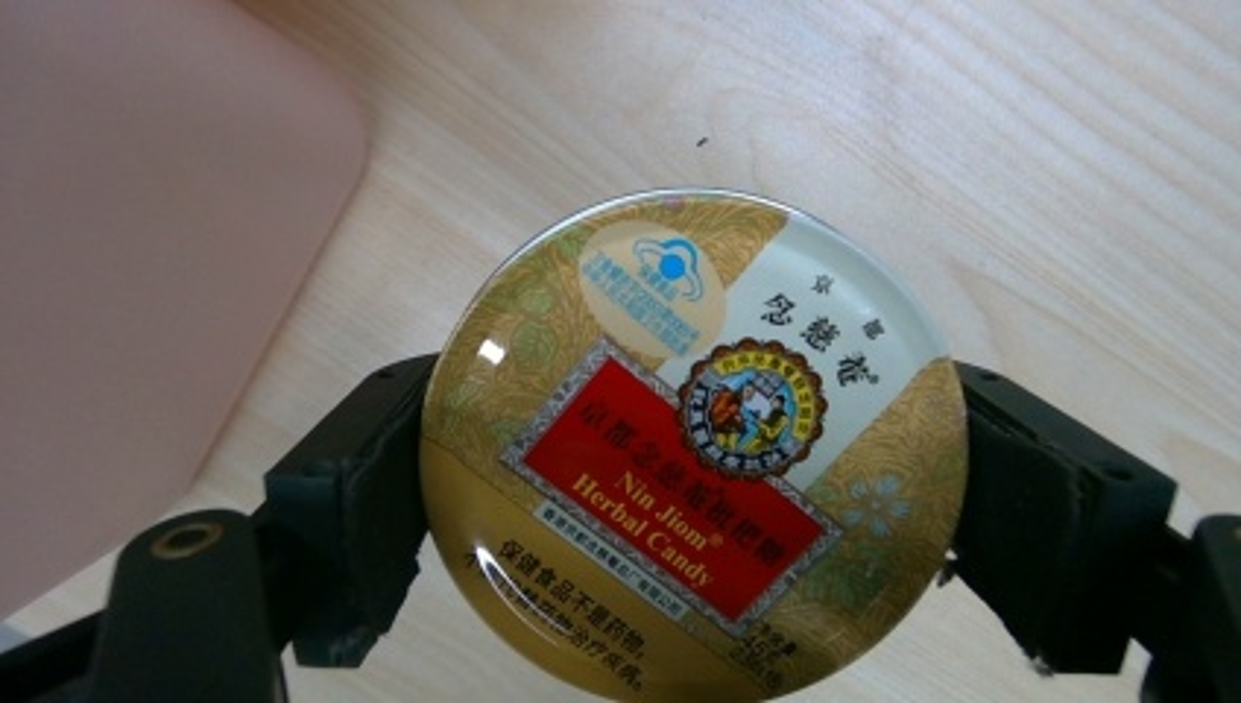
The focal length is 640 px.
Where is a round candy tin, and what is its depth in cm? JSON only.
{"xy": [695, 411], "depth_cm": 6.8}
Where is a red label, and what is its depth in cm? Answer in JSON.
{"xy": [712, 525], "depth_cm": 7.0}
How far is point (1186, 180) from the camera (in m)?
0.176
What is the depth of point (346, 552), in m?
0.063
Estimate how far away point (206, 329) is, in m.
0.145
